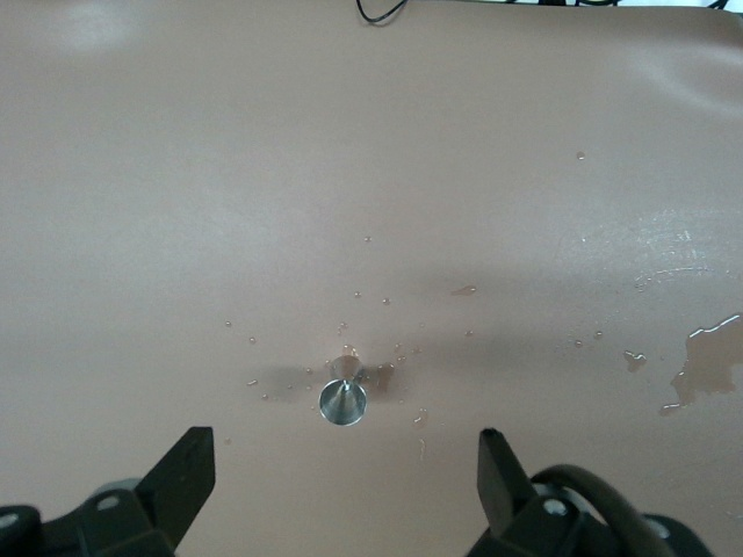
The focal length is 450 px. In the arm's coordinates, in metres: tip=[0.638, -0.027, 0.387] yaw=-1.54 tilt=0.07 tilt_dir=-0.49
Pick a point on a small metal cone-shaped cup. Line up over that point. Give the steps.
Small metal cone-shaped cup: pixel (341, 397)
Where the gripper would land: (356, 324)
Error right in the picture ≈ -0.016 m
Error up in the picture ≈ -0.063 m
Picture right, in the arm's axes = (cos(yaw), sin(yaw)) = (cos(-1.54), sin(-1.54)) = (0.031, -1.000)
Picture up, in the arm's axes = (-sin(yaw), cos(yaw)) = (1.000, 0.031)
Move = error right · picture right + error up · picture up = -0.016 · (0.031, -1.000) + (-0.063) · (1.000, 0.031) = (-0.063, 0.014) m
New position = tip + move = (0.638, -0.027) + (-0.063, 0.014) = (0.575, -0.013) m
Length of the move = √((-0.063)² + 0.014²) = 0.065 m
Lined up before the move (within 0.02 m)? 0.065 ≥ 0.02, so no
